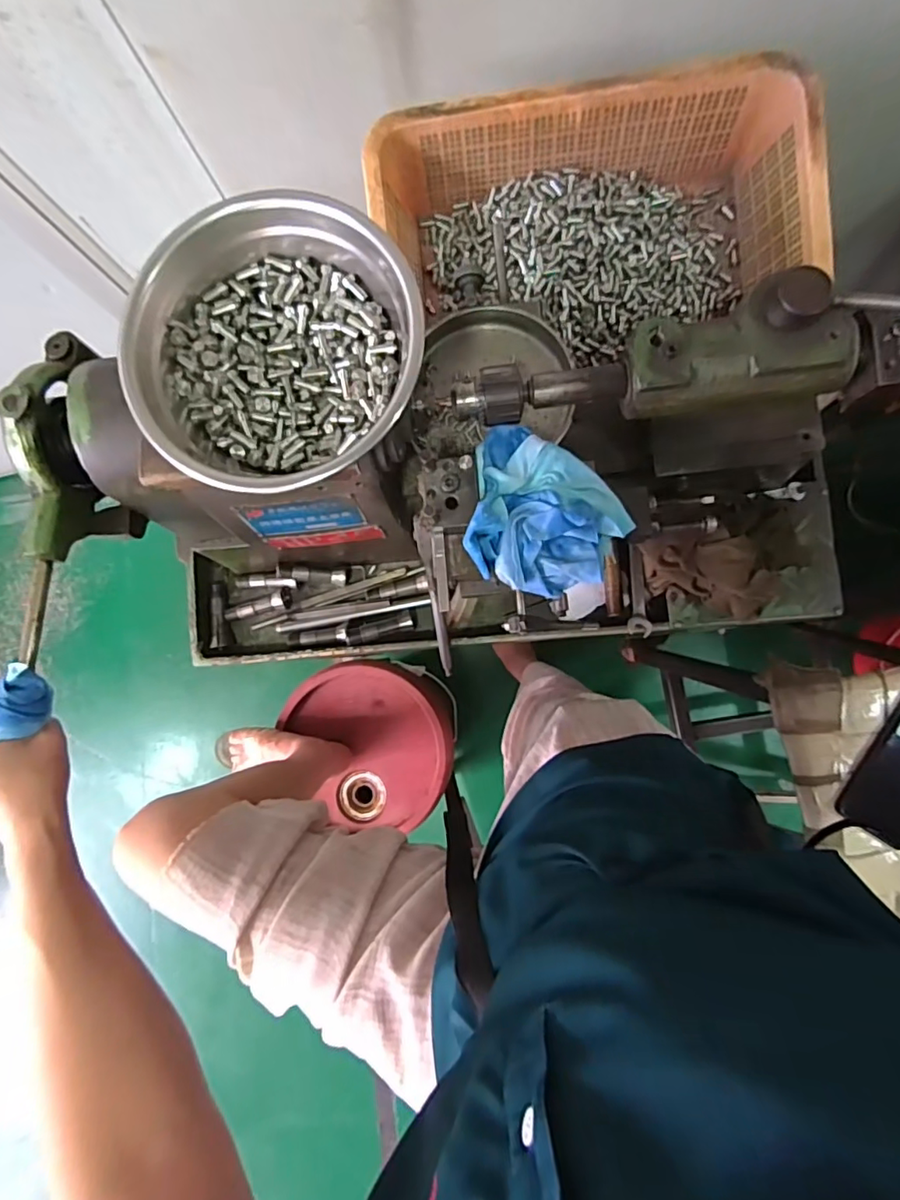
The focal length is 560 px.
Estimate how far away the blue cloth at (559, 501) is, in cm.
39.9
